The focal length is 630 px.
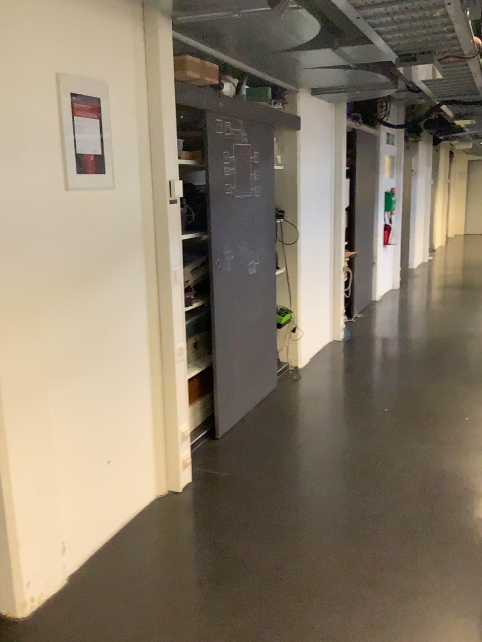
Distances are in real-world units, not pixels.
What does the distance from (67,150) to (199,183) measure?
1.27 metres

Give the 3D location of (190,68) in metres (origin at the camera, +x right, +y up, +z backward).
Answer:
(-0.30, 1.53, -3.79)

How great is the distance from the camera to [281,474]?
3.30m

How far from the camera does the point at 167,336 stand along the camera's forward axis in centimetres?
300

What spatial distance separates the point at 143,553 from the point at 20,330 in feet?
3.60

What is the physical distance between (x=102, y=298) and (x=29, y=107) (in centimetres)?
81

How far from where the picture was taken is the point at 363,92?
15.1 feet

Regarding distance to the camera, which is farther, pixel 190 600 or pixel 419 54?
pixel 419 54

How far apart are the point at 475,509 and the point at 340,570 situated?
2.66ft

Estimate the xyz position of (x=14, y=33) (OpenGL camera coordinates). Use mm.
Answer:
(-733, 931, -2023)

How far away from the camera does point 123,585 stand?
7.86 ft

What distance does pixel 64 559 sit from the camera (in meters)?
2.43

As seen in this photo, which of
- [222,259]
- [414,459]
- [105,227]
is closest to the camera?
[105,227]

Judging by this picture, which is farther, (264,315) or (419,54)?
(264,315)

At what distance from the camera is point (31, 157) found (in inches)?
84.0

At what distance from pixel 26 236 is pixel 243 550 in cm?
152

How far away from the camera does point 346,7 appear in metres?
2.22

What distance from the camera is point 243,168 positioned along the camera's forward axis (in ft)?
12.8

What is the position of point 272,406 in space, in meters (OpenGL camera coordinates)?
(0.22, -0.59, -4.36)

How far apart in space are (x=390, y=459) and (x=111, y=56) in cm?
244

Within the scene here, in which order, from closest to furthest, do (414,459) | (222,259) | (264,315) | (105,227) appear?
(105,227) → (414,459) → (222,259) → (264,315)

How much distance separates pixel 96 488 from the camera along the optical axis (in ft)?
8.65

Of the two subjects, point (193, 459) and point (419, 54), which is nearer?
point (419, 54)
